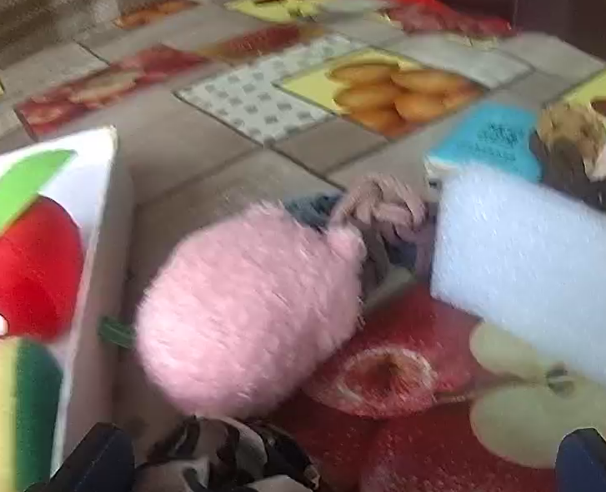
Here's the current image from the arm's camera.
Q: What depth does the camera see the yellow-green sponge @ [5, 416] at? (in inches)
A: 4.4 in.
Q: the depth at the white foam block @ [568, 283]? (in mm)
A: 138 mm.
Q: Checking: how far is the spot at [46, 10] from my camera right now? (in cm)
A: 61.9 cm.
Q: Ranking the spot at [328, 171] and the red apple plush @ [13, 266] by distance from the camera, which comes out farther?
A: The spot at [328, 171].
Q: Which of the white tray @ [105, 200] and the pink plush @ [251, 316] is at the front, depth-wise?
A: The pink plush.
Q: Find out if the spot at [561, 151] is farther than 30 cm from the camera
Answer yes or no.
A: No.
